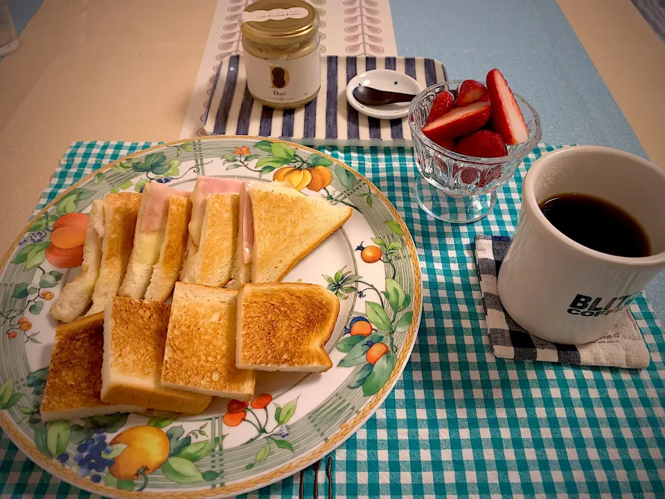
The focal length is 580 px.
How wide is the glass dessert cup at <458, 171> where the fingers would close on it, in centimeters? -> 8.4
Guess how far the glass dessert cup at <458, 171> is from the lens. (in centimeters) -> 38.7
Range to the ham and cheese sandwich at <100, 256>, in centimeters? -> 37.8
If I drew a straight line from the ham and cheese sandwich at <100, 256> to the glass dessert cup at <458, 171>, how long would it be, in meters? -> 0.242
